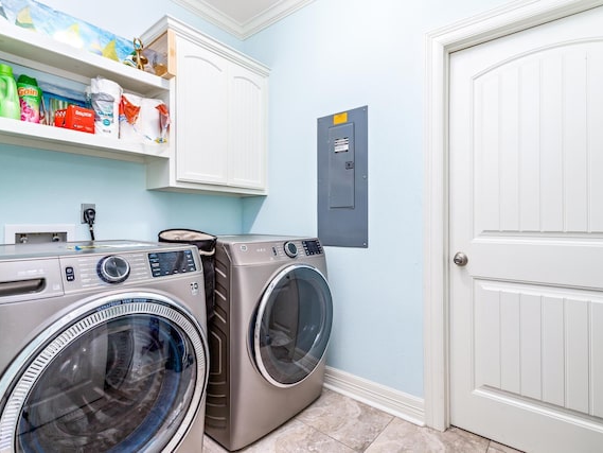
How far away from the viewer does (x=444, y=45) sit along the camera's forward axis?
156cm

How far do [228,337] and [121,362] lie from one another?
0.44 meters

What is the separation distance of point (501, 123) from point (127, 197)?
199 centimetres

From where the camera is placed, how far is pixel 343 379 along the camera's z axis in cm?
191

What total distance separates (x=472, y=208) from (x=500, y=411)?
0.96 m

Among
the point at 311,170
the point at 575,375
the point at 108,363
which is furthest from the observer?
the point at 311,170

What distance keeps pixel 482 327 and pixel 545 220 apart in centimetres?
57

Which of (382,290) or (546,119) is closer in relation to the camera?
(546,119)

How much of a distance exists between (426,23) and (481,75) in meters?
0.38

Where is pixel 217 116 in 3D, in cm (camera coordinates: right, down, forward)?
(-51, -67, 194)

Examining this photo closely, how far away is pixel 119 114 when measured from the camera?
63.2 inches

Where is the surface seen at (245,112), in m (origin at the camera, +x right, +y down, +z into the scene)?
(-0.37, -0.76, 2.13)

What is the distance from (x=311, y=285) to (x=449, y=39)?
4.57 feet

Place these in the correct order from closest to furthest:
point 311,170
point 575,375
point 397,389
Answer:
point 575,375 → point 397,389 → point 311,170

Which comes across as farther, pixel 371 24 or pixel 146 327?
pixel 371 24

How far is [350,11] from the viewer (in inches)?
74.3

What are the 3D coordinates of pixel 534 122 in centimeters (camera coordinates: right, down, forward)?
(103, -46, 141)

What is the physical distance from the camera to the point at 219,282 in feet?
4.69

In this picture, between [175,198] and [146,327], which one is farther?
[175,198]

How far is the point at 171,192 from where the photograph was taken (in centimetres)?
204

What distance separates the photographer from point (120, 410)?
41.7 inches

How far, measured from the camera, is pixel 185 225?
212 cm

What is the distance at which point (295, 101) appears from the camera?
7.06ft
